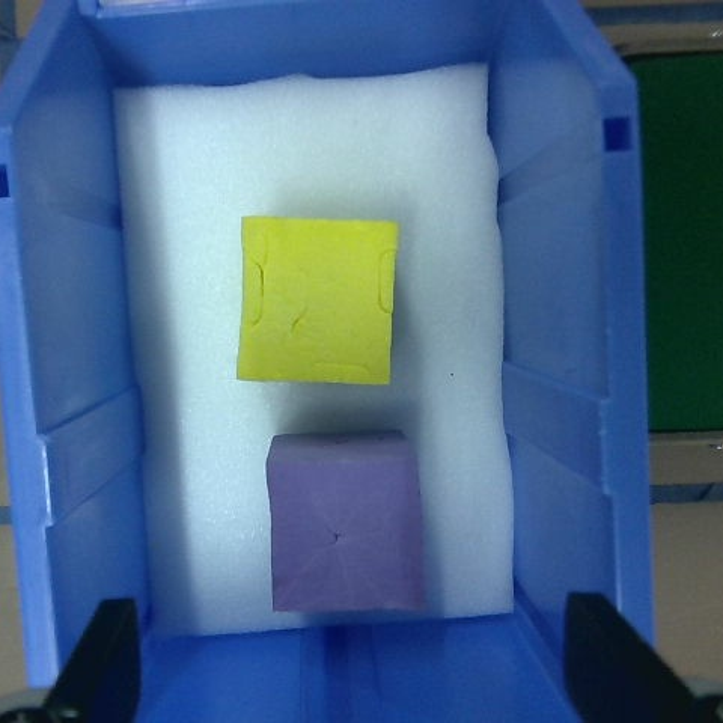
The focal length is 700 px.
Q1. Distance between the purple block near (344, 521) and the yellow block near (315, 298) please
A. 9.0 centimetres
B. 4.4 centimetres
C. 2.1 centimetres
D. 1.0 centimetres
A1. A

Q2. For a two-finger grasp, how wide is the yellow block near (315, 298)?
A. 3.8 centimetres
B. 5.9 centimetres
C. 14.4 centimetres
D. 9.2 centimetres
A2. B

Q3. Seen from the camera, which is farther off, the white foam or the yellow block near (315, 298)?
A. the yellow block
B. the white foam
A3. B

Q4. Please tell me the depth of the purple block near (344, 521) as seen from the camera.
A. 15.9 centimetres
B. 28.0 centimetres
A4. B

